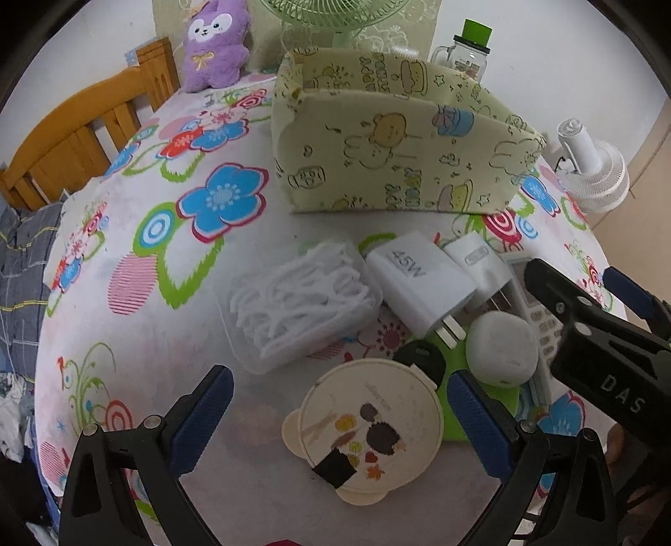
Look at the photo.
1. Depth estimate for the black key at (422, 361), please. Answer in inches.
5.2
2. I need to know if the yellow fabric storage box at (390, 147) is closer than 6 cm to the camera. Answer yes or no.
No.
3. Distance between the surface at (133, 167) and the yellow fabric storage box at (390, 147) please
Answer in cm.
30.4
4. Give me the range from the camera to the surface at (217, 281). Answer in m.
0.160
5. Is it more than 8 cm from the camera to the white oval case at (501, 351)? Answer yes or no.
Yes.
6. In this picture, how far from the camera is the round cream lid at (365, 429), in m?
0.112
